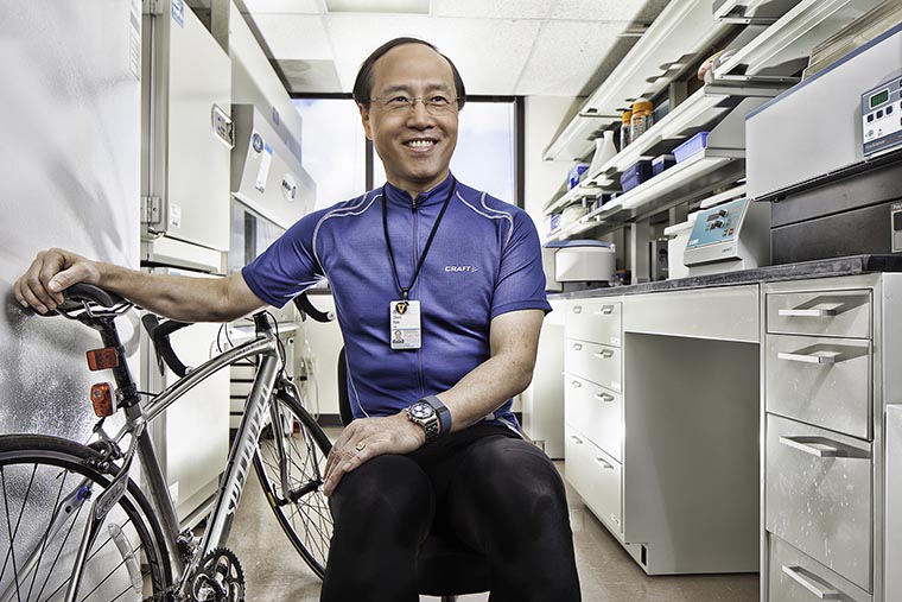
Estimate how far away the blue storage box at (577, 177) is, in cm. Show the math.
Opposite edges: (588, 163), (568, 188)
True size ≈ 19.3 cm
Apparent size = √((588 − 568)² + (188 − 163)²) = 32 px
Focal length ≈ 680 px
Depth = focal length × true size / apparent size = 680 × 19.3 / 32 = 410.1 cm
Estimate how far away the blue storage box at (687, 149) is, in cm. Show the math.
Opposite edges: (672, 153), (708, 132)
True size ≈ 14.6 cm
Apparent size = √((708 − 672)² + (153 − 132)²) = 42 px
Depth = focal length × true size / apparent size = 680 × 14.6 / 42 = 236.4 cm
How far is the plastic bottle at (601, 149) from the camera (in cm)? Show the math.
Opposite edges: (607, 130), (595, 173)
True size ≈ 24.1 cm
Apparent size = √((607 − 595)² + (173 − 130)²) = 45 px
Depth = focal length × true size / apparent size = 680 × 24.1 / 45 = 364.2 cm
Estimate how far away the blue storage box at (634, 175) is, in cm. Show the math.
Opposite edges: (620, 183), (651, 165)
True size ≈ 16.5 cm
Apparent size = √((651 − 620)² + (183 − 165)²) = 36 px
Depth = focal length × true size / apparent size = 680 × 16.5 / 36 = 311.7 cm
